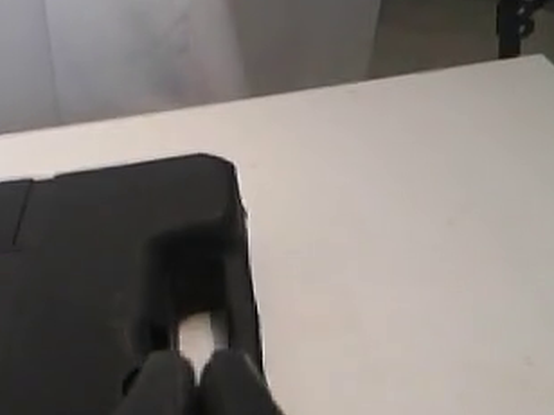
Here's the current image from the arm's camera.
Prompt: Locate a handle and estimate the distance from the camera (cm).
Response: <240, 304>, 40.6 centimeters

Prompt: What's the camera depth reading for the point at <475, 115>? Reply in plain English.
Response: It's roughly 62.7 centimeters from the lens.

